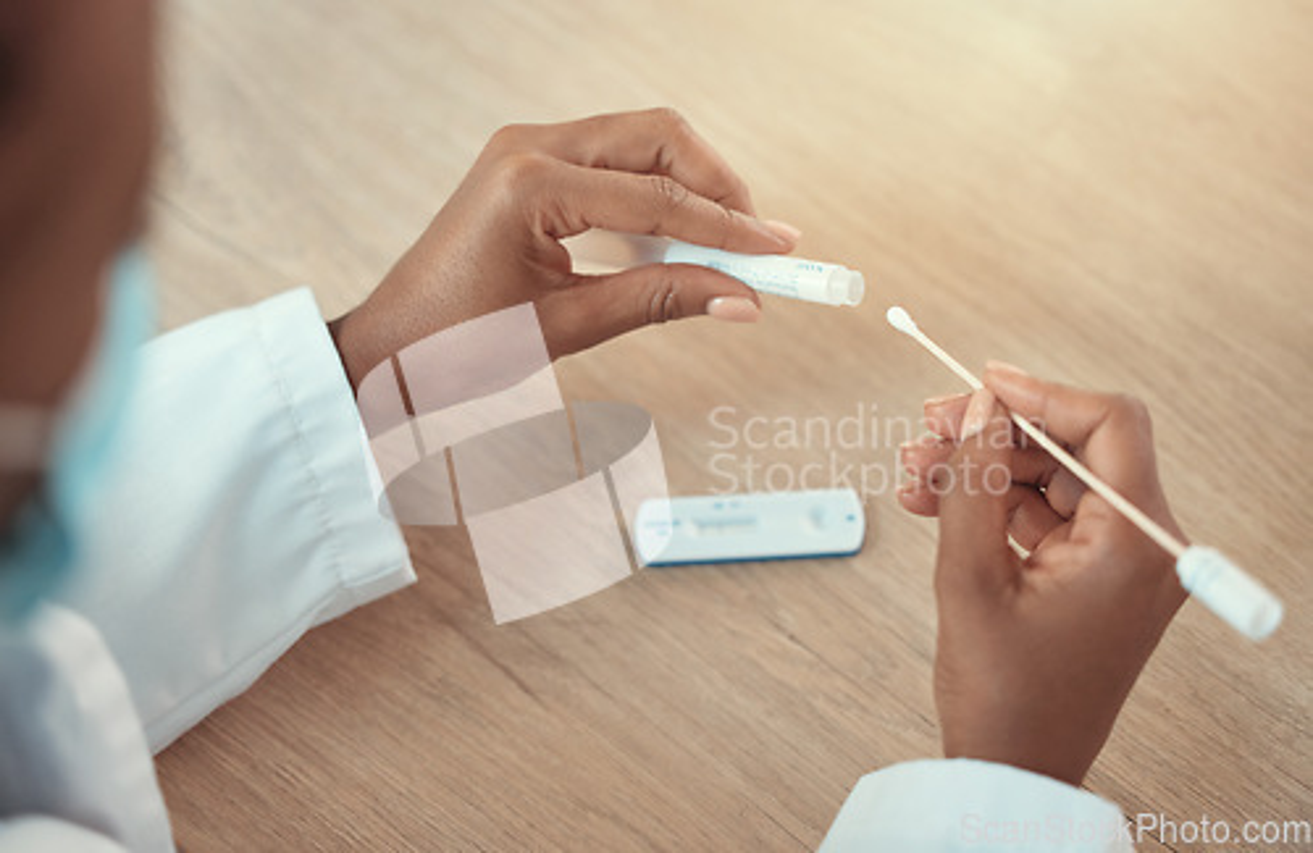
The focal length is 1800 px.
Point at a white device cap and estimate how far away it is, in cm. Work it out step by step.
Position in the image: (1230, 591)
Edge pixels: (1183, 555), (1274, 628)
Size in the image = √((1274 − 1183)² + (628 − 555)²) = 117 px
True size ≈ 3.4 cm
Depth = focal length × true size / size in the image = 1800 × 3.4 / 117 = 52.3 cm
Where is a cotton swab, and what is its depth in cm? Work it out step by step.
Position in the image: (1190, 562)
Edge pixels: (891, 311), (1274, 625)
Size in the image = √((1274 − 891)² + (625 − 311)²) = 495 px
True size ≈ 14.2 cm
Depth = focal length × true size / size in the image = 1800 × 14.2 / 495 = 51.6 cm
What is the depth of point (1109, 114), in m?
0.734
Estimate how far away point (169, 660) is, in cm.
60.3
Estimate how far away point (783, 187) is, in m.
0.725
